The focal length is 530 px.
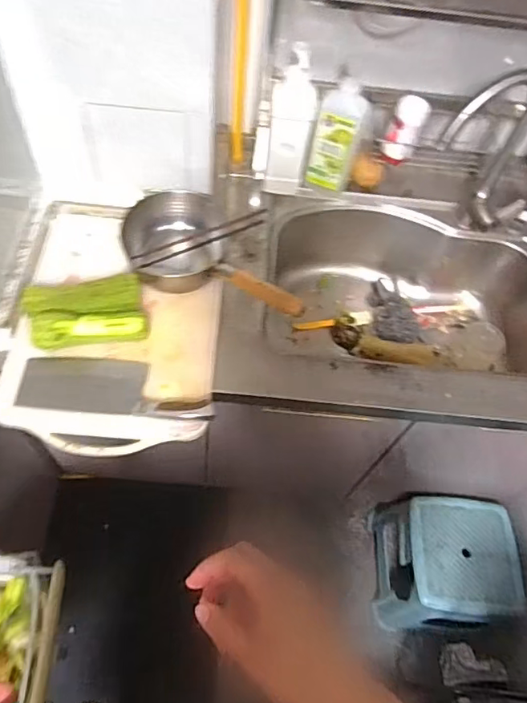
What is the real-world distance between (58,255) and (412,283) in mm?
783

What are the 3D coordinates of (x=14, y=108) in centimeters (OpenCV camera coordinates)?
(-38.5, -37.8, 77.8)

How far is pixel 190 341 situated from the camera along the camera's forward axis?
2.785 ft

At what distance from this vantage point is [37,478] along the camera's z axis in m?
1.199

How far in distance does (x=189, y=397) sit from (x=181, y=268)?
260 mm

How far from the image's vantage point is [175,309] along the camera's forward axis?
34.04 inches

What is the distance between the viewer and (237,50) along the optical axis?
893mm

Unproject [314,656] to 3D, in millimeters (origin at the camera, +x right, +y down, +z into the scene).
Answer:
(33, 209, 382)

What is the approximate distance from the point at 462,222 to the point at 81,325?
30.25 inches

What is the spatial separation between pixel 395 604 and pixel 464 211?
3.033 ft

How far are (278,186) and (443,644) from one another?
116.7 cm

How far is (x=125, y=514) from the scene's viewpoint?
1430 millimetres

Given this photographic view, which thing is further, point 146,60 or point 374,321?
point 374,321

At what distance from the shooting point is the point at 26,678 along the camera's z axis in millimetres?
739

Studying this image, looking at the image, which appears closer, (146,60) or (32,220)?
(146,60)

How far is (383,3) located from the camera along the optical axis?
0.586 metres

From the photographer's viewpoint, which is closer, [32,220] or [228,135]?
[32,220]

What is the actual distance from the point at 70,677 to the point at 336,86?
4.739 feet

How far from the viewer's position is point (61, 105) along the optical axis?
0.783 metres

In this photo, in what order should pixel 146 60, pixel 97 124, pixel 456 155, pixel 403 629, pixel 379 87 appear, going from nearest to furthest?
pixel 146 60
pixel 97 124
pixel 379 87
pixel 456 155
pixel 403 629

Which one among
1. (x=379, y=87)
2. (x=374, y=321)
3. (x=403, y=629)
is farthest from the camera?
(x=403, y=629)

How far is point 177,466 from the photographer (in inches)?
53.23

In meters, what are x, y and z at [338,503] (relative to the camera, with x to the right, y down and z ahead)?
(0.199, 0.408, 1.494)
